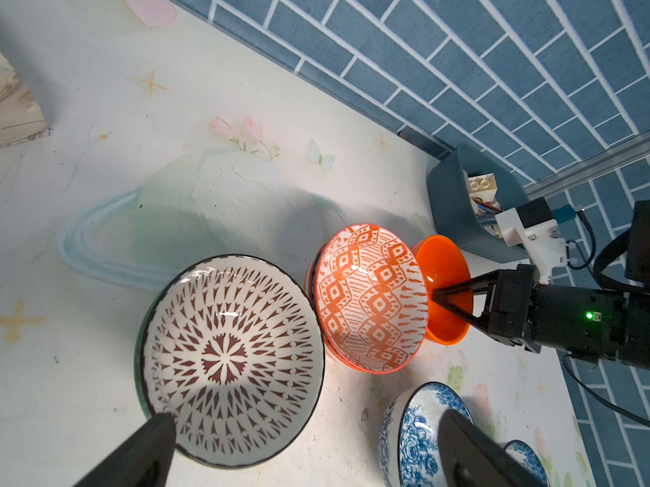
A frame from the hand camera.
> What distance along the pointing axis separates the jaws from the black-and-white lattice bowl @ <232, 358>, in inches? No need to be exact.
4 in.
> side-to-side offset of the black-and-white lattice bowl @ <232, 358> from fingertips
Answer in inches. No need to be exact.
2 in left.
